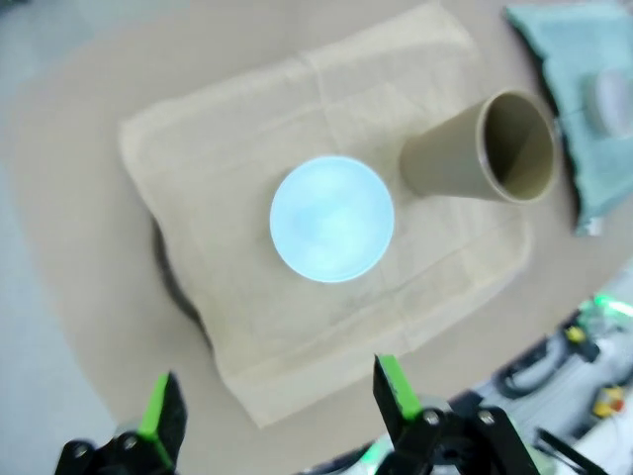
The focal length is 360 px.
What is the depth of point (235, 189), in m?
0.35
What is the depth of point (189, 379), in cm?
37.4
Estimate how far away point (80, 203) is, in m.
0.33
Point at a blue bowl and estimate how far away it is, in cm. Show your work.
Location: (331, 219)
Endpoints: (331, 155), (331, 282)
Span in pixels = 282 - 155 = 127 px
True span ≈ 11.5 cm
Distance = focal length × true span / span in pixels = 360 × 11.5 / 127 = 32.6 cm
